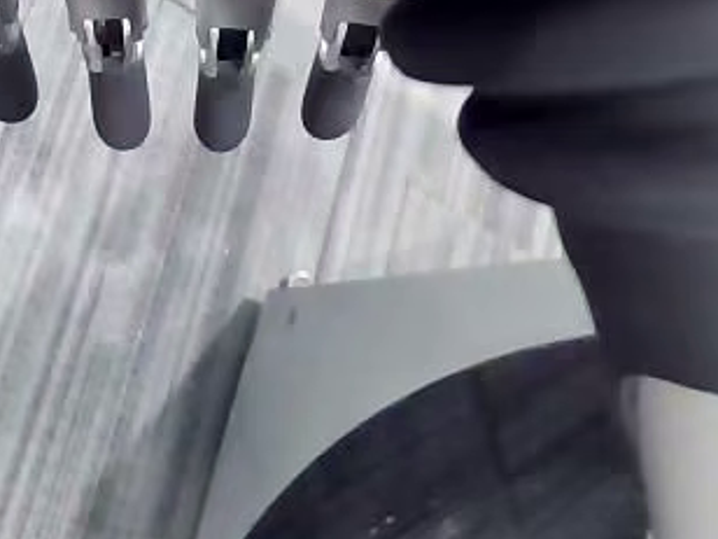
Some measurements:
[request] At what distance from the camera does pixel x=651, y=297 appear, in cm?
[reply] It's roughly 6.9 cm from the lens.
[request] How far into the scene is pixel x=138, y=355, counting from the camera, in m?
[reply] It's roughly 0.646 m from the lens.
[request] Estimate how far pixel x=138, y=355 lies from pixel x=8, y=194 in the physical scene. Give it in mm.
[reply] Straight line: 189 mm.
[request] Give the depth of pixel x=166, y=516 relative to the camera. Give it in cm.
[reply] Approximately 65.6 cm.
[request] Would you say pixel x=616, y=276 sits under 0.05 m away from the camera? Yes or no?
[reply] no
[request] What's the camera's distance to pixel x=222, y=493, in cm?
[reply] Approximately 68.3 cm.
